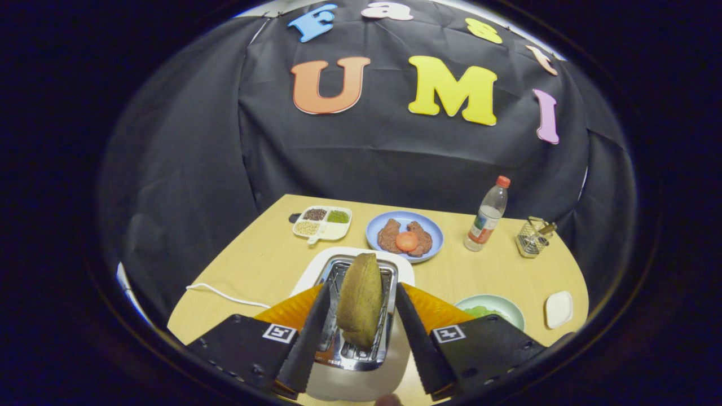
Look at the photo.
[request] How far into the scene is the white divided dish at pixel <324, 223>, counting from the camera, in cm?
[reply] 51.2 cm
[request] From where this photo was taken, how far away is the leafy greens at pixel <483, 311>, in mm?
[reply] 234 mm
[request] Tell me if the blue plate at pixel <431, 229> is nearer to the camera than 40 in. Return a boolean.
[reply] True
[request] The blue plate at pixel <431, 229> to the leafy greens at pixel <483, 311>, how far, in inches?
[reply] 12.3 in
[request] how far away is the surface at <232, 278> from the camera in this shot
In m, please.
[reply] 0.295 m
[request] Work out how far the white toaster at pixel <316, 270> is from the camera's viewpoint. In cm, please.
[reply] 18.6 cm
